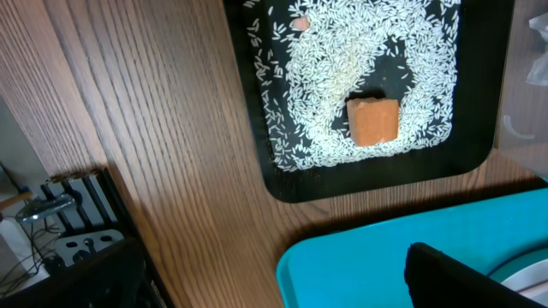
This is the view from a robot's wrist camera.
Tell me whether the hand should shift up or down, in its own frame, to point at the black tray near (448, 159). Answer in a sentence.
In the gripper's own frame, pointing straight at the black tray near (448, 159) requires the gripper to move down.
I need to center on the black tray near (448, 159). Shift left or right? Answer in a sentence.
In the photo, the black tray near (448, 159) is found to the right of the gripper.
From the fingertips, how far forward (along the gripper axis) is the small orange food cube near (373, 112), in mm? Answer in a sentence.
Along the gripper's pointing direction, the small orange food cube near (373, 112) lies ahead of the fingertips by 144 mm.
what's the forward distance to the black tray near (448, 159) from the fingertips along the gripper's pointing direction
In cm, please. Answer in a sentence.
The axial distance from the jaws to the black tray near (448, 159) is 16.4 cm.
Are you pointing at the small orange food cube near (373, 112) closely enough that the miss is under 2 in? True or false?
False.
